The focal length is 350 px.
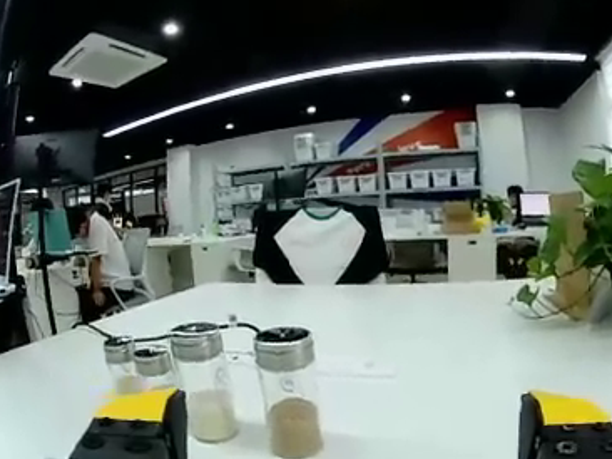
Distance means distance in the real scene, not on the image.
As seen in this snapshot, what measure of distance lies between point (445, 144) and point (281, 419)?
5.116m

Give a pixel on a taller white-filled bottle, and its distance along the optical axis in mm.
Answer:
(204, 384), 315 mm

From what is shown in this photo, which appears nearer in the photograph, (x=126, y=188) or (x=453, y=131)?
(x=453, y=131)

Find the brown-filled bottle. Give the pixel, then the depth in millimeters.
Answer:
[288,394], 288 millimeters

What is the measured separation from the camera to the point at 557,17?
2392 millimetres

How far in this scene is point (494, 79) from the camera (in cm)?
405.6

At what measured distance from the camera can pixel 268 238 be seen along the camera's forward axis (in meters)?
1.273

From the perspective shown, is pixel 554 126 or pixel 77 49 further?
pixel 554 126

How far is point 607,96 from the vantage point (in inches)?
101.86

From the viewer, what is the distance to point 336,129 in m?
5.315

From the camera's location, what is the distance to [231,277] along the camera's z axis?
141.98 inches

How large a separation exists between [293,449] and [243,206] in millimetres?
5444

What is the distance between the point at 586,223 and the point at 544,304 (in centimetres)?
25.1

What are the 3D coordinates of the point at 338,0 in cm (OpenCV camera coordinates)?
(22.2, -200.8, 262.9)

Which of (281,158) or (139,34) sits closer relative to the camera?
(139,34)

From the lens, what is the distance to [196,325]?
0.348m

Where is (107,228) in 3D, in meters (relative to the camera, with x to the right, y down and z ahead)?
(-1.421, -0.013, 2.238)

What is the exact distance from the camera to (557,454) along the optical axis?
0.183 feet

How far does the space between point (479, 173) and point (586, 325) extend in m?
4.486
